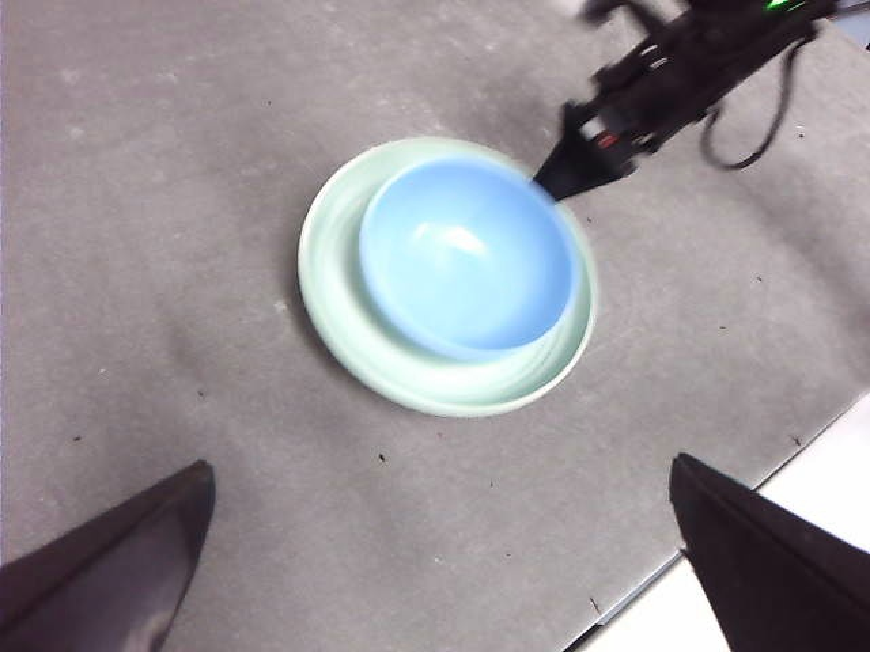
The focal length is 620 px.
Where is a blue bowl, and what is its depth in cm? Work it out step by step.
Position in the image: (468, 254)
Edges: (421, 165), (513, 348)
Span in pixels = sqrt((513 - 421)**2 + (348 - 165)**2) = 205 px
Real span ~ 14.7 cm
Depth = focal length * real span / span in pixels = 620 * 14.7 / 205 = 44.5 cm
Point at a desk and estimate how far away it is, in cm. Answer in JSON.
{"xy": [165, 203], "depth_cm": 47.5}
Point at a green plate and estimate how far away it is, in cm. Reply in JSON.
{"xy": [339, 292], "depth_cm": 42.3}
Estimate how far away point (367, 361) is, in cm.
40.4
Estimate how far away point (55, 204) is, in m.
0.455
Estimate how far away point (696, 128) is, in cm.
67.6
